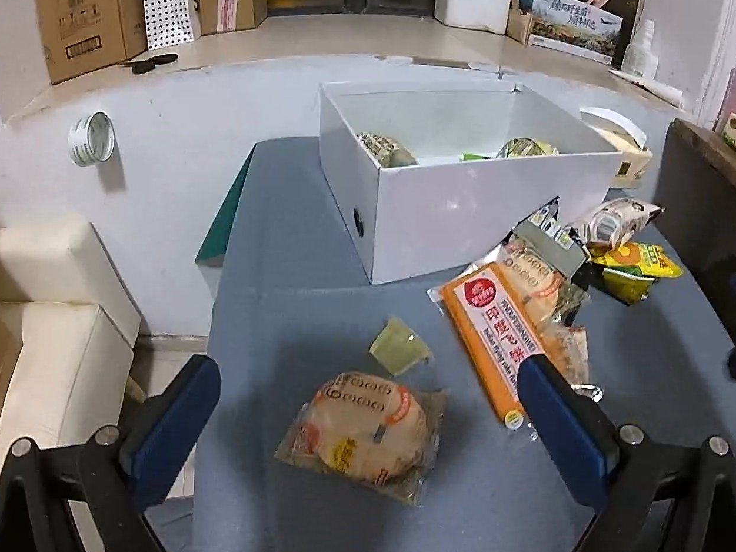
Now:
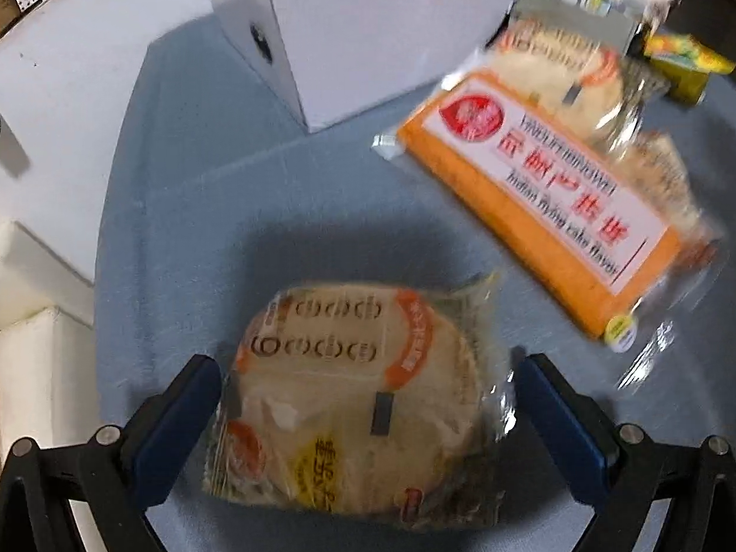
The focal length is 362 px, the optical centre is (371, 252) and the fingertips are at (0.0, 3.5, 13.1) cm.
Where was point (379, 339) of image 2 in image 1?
[386, 403]
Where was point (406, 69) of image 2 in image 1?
[454, 250]
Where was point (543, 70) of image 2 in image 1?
[517, 279]
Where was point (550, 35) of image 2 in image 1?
[527, 259]
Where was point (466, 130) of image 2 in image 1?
[474, 298]
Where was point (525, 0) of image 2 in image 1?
[523, 226]
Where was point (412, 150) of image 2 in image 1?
[445, 301]
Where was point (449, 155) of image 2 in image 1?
[461, 310]
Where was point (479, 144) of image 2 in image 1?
[477, 308]
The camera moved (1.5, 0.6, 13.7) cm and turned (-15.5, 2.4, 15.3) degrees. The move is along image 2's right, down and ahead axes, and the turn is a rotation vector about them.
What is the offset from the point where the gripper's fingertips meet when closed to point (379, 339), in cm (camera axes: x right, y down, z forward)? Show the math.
In image 1: (386, 403)
Lens distortion: too large to triangulate
Depth: about 10.5 cm
Right of the camera = (x - centre x) * depth / focal length = (379 - 371) * 10.5 / 362 = 0.2 cm
Down from the camera = (y - centre y) * depth / focal length = (339 - 252) * 10.5 / 362 = 2.5 cm
From the fingertips = (right, down, depth) - fingertips = (0.2, 2.5, 10.5) - (0.0, 3.5, 13.1) = (0.2, -1.0, -2.6) cm
Between the fingers? maybe
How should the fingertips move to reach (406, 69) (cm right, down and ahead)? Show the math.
In image 1: (454, 250)
Lens distortion: too large to triangulate
Depth: about 17.8 cm
Right of the camera: about 1.9 cm
Down from the camera: about -10.0 cm
From the fingertips = (right, down, depth) - fingertips = (1.9, -10.0, 17.8) - (0.0, 3.5, 13.1) = (1.9, -13.5, 4.7) cm
Between the fingers? no
